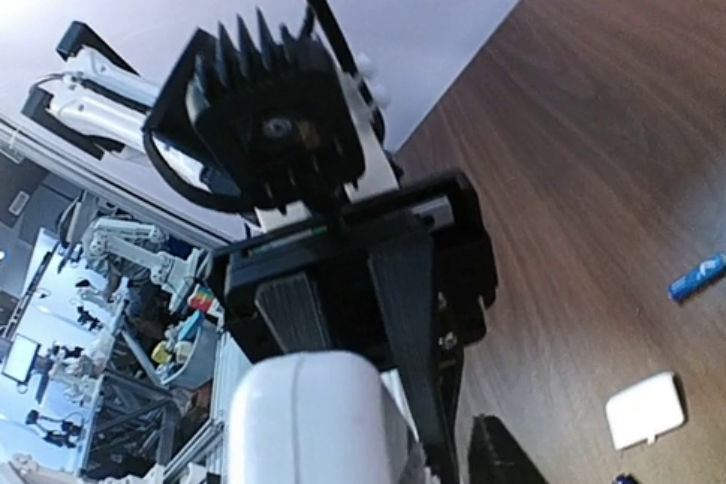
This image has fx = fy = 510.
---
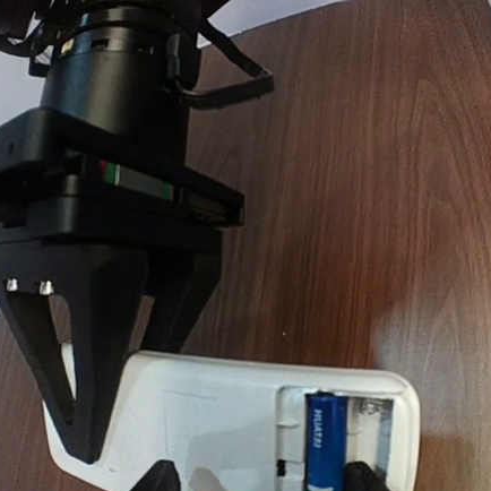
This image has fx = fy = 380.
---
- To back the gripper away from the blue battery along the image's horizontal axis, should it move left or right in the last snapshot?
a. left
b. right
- a
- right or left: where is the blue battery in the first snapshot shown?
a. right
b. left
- a
